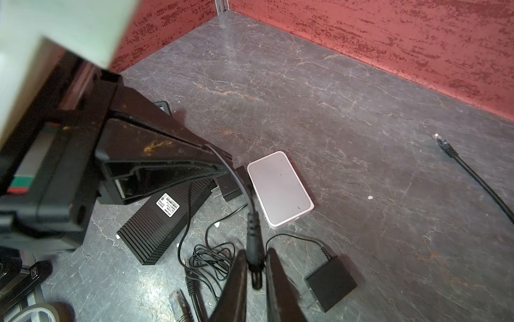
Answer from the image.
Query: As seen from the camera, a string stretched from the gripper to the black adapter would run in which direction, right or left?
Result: right
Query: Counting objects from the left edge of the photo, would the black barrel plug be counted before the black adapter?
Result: yes
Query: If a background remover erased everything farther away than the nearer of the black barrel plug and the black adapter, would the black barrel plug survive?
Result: yes
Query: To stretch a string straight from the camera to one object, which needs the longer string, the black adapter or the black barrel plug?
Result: the black adapter
